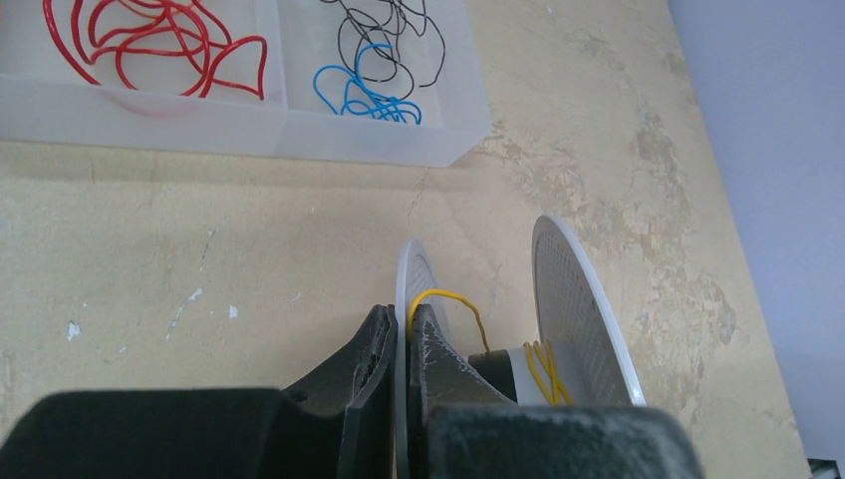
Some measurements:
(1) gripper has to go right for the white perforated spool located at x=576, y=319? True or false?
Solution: True.
